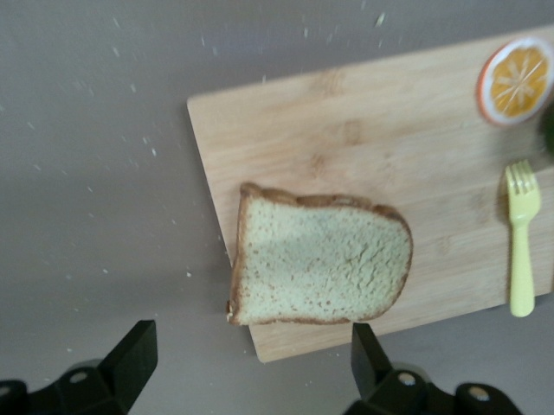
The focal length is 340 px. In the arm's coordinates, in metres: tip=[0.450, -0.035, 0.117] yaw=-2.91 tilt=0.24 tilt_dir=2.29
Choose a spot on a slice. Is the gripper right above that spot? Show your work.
Slice: pixel (322, 259)
Where the gripper would land: (249, 249)
Error right in the image ≈ 0.057 m
Error up in the image ≈ -0.015 m
Image right, in the arm's axes = (cos(yaw), sin(yaw)) = (cos(-2.91), sin(-2.91)) = (-0.973, -0.230)
Image up, in the arm's axes = (-sin(yaw), cos(yaw)) = (0.230, -0.973)
Move = error right × image right + error up × image up = 0.057 × (-0.973, -0.230) + (-0.015) × (0.230, -0.973) = (-0.059, 0.001) m
New position = tip + move = (0.450, -0.035) + (-0.059, 0.001) = (0.391, -0.034) m
Distance to move = √((-0.059)² + 0.001²) = 0.059 m
Lined up (within 0.02 m)? 0.059 ≥ 0.02, so no
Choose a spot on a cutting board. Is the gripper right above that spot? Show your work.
Cutting board: pixel (391, 130)
Where the gripper would land: (249, 249)
Error right in the image ≈ 0.108 m
Error up in the image ≈ 0.084 m
Image right, in the arm's axes = (cos(yaw), sin(yaw)) = (cos(-2.91), sin(-2.91)) = (-0.973, -0.230)
Image up, in the arm's axes = (-sin(yaw), cos(yaw)) = (0.230, -0.973)
Move = error right × image right + error up × image up = 0.108 × (-0.973, -0.230) + 0.084 × (0.230, -0.973) = (-0.086, -0.107) m
New position = tip + move = (0.450, -0.035) + (-0.086, -0.107) = (0.364, -0.142) m
Distance to move = √((-0.086)² + (-0.107)²) = 0.137 m
Lined up (within 0.02 m)? 0.137 ≥ 0.02, so no
